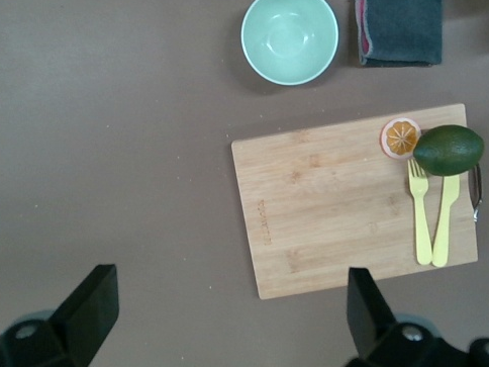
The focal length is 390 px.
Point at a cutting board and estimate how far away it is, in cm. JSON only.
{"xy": [327, 200], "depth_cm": 55.3}
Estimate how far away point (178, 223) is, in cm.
56.7
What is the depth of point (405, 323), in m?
0.11
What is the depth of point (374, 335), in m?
0.11
